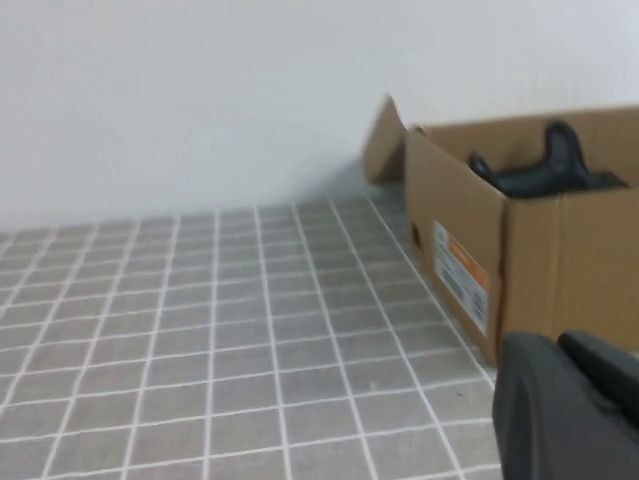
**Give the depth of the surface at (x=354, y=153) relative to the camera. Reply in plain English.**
In this image, the depth of the surface at (x=354, y=153) is roughly 77.0 centimetres.

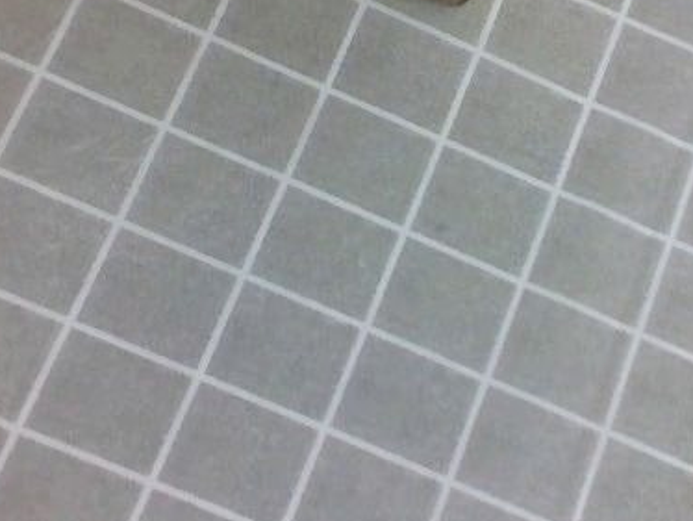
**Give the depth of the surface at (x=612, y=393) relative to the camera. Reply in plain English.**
In this image, the depth of the surface at (x=612, y=393) is roughly 41.4 centimetres.

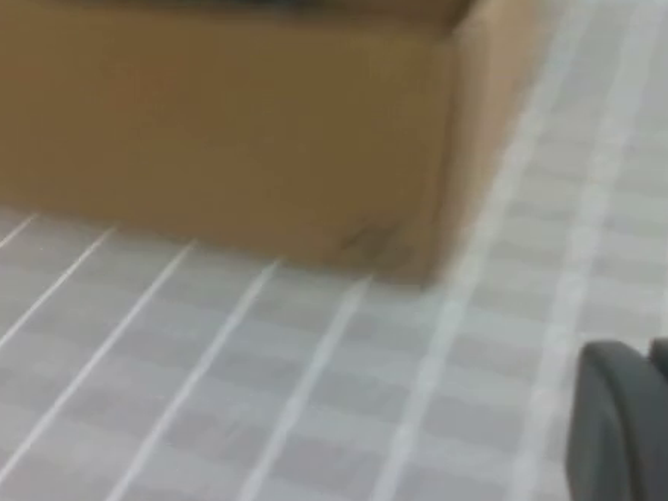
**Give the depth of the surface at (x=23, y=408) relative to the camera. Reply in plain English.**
In this image, the depth of the surface at (x=23, y=408) is roughly 38.1 centimetres.

